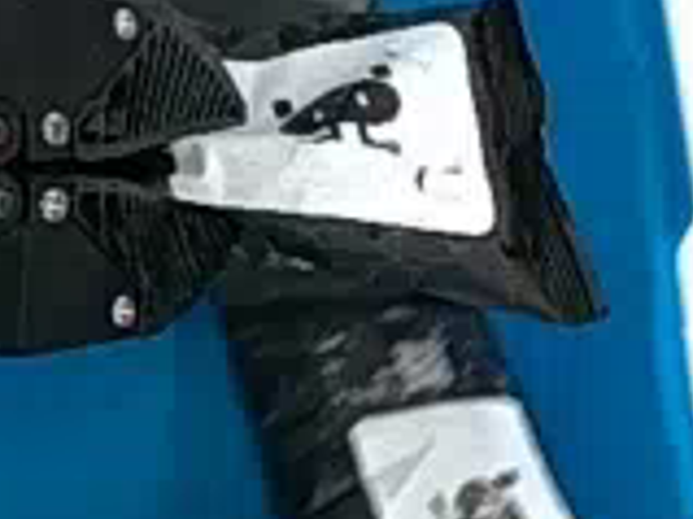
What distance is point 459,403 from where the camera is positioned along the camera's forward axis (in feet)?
0.81

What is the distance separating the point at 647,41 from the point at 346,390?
0.469ft

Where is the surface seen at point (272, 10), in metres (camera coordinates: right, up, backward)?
(-0.019, 0.067, -0.257)

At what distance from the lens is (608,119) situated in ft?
0.93

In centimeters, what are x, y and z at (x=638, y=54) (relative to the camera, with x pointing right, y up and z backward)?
(9.1, 6.4, -28.0)

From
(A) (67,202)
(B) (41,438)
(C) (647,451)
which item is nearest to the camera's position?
(A) (67,202)

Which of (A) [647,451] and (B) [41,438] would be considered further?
(A) [647,451]

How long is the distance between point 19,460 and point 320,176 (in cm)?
11.2

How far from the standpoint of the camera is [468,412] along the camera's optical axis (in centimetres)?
24.7

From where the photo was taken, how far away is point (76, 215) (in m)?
0.15

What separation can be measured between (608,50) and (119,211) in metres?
0.19

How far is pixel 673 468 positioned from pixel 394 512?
80mm

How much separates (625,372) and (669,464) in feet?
0.09

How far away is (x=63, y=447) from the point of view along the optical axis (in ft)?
0.76

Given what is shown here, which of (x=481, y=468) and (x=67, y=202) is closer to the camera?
(x=67, y=202)

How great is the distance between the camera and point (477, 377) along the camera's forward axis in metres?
0.26

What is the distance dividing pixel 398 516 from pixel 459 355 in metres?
0.05

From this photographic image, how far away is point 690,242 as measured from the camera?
386mm

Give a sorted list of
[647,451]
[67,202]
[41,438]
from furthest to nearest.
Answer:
1. [647,451]
2. [41,438]
3. [67,202]

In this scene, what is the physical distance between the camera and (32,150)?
0.14 meters

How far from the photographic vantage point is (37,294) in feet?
0.47

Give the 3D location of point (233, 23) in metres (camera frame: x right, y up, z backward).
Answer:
(-0.028, 0.061, -0.250)
